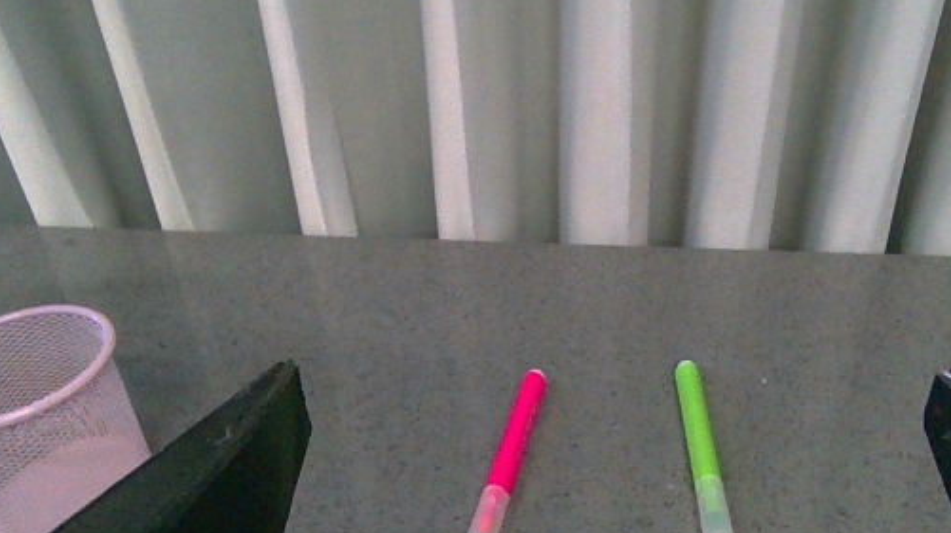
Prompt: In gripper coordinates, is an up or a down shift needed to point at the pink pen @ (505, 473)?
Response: Go down.

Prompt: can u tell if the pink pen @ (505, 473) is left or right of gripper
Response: My answer: left.

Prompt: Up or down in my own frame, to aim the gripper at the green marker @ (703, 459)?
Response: It's down.

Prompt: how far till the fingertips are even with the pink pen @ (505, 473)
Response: About 8 inches.

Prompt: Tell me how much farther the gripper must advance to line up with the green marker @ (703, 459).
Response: About 9 inches.

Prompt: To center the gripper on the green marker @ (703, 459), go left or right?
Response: right

